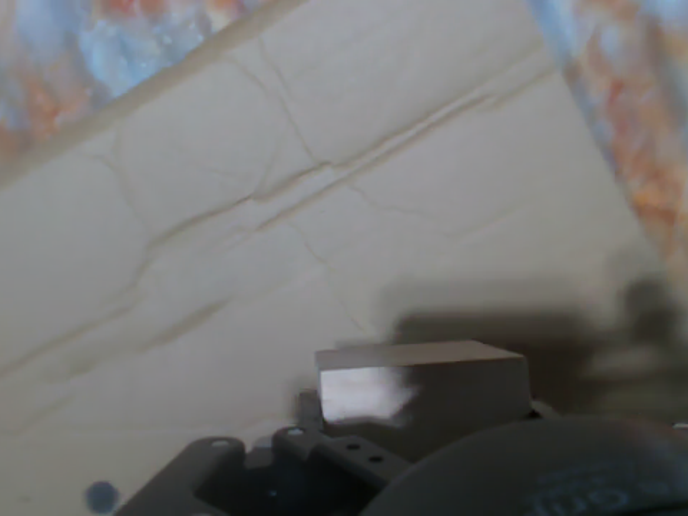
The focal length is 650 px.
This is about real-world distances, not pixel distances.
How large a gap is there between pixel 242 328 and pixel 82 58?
0.166 m

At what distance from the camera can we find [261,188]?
0.333m

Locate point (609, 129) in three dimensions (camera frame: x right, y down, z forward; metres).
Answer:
(0.134, -0.065, 0.338)

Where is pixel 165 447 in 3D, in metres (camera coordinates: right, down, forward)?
(-0.094, 0.100, 0.337)

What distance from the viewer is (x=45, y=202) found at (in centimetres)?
33.3

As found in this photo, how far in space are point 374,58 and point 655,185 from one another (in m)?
0.157

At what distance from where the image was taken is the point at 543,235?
1.097ft

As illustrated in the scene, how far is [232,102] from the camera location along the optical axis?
331 millimetres

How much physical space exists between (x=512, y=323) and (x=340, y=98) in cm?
14.4

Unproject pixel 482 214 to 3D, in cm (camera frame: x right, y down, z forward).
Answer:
(7.0, -2.2, 33.4)

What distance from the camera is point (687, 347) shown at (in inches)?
13.36

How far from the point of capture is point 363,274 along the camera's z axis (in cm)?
33.5

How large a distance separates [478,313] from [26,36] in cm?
27.7

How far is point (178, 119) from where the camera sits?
0.332 m

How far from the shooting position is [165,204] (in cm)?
33.3

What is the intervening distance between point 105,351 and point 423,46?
22.7 cm

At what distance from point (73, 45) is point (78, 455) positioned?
216mm

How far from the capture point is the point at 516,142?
33.1cm
